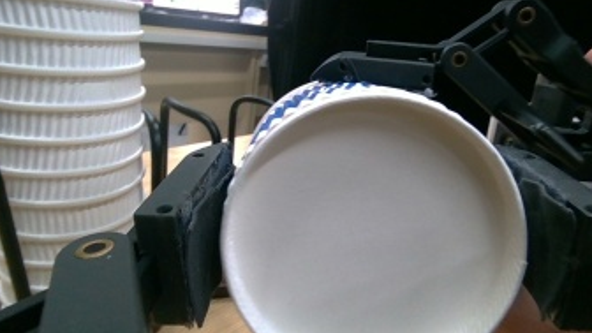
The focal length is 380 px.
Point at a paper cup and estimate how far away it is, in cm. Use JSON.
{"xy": [374, 233], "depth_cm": 8.1}
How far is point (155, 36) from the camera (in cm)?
149.6
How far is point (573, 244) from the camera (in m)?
0.070
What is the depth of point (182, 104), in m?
0.248
